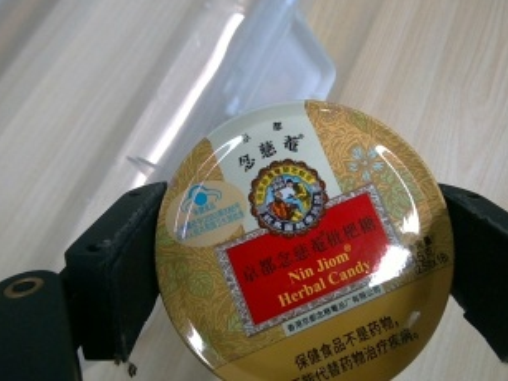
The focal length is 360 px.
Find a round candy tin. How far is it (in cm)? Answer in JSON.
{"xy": [306, 244], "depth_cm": 7.8}
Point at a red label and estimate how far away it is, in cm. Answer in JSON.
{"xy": [292, 269], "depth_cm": 7.7}
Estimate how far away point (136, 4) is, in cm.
26.3
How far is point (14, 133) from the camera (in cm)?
23.4
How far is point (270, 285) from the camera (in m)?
0.076
